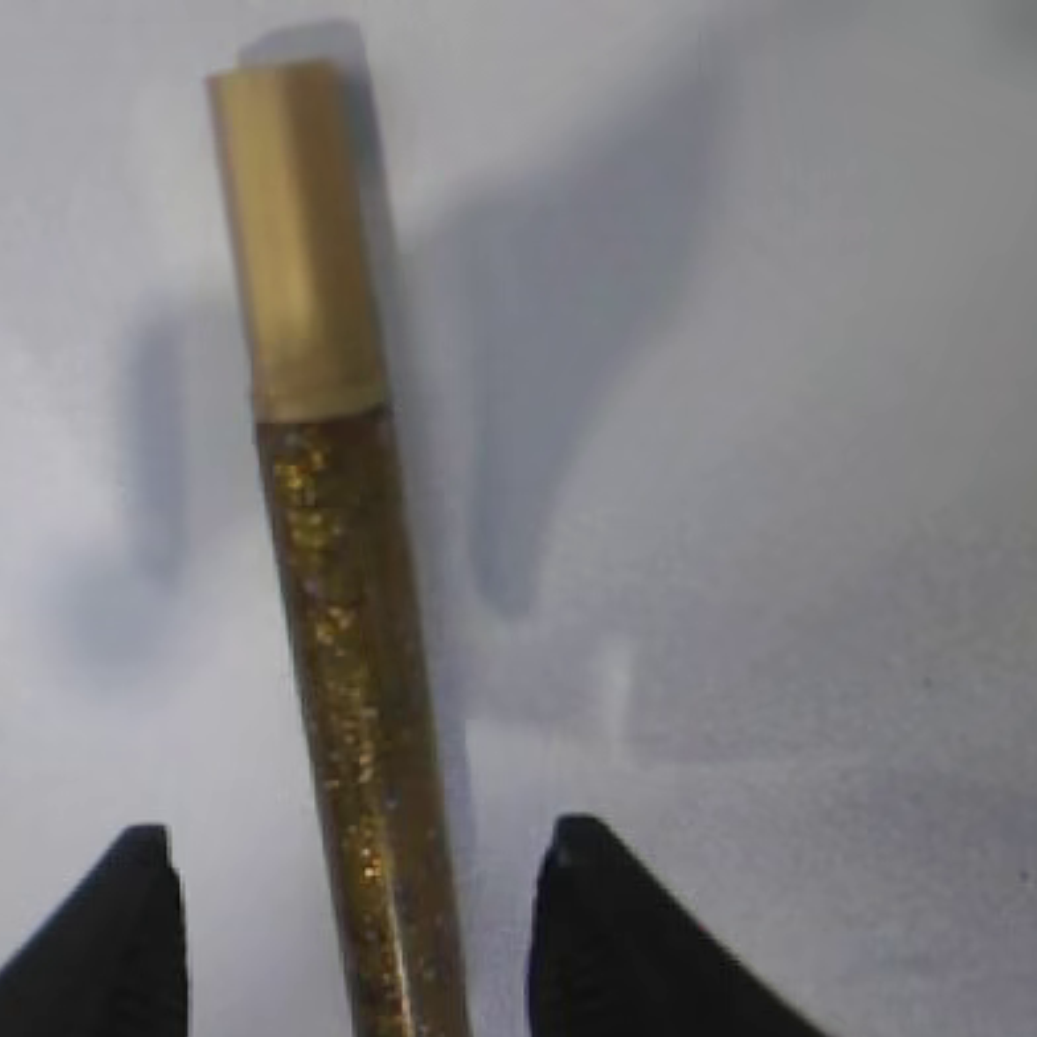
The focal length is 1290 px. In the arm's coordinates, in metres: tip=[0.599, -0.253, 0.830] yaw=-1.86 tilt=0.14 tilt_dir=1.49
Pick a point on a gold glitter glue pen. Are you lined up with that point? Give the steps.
Gold glitter glue pen: pixel (337, 662)
Where the gripper would land: (375, 733)
Gap right in the picture ≈ -0.004 m
Gap up in the picture ≈ 0.008 m
Picture right, in the arm's axes = (cos(yaw), sin(yaw)) = (cos(-1.86), sin(-1.86)) = (-0.285, -0.958)
Picture up, in the arm's axes = (-sin(yaw), cos(yaw)) = (0.958, -0.285)
Move = gap right × picture right + gap up × picture up = -0.004 × (-0.285, -0.958) + 0.008 × (0.958, -0.285) = (0.009, 0.002) m
New position = tip + move = (0.599, -0.253) + (0.009, 0.002) = (0.608, -0.251) m
Length of the move = √(0.009² + 0.002²) = 0.009 m
Lined up (within 0.02 m)? 0.009 < 0.02, so yes
